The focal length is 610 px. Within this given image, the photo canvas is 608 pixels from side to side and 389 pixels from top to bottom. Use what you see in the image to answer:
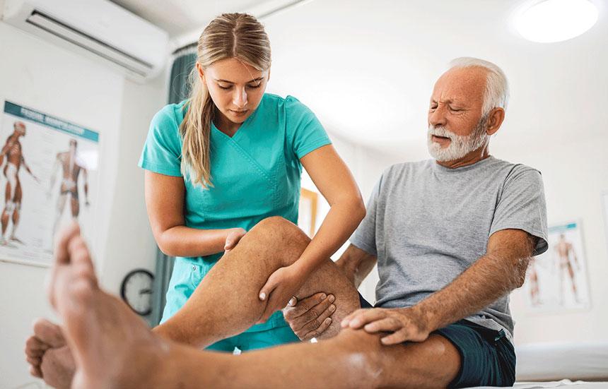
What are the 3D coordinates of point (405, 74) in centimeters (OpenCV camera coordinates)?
(65, -77, 393)

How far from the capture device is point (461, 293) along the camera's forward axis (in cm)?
121

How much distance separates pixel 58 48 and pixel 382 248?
2.13 meters

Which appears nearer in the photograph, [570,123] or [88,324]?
[88,324]

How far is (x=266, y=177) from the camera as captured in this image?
1.51m

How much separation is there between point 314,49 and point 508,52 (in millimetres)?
1160

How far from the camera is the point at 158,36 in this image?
3.29 metres

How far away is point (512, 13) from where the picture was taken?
3254 millimetres

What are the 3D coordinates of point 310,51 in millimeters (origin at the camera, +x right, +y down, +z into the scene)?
(36, -861, 3686)

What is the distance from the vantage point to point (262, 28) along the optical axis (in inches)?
59.6

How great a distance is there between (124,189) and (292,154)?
6.48 feet

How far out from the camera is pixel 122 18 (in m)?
3.07

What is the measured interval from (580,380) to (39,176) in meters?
2.45

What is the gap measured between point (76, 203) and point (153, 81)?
0.92 meters

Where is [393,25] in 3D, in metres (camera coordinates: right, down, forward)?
(0.49, -0.94, 3.38)

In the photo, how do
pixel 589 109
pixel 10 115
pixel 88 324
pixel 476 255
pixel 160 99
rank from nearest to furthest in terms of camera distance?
1. pixel 88 324
2. pixel 476 255
3. pixel 10 115
4. pixel 160 99
5. pixel 589 109

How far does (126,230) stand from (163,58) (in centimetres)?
95

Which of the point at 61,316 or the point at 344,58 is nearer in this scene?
the point at 61,316

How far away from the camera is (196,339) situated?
42.3 inches

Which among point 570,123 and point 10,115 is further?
point 570,123

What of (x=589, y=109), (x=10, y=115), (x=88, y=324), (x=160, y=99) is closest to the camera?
(x=88, y=324)

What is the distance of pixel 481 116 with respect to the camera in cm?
172

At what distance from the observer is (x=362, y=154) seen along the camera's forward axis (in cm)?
521
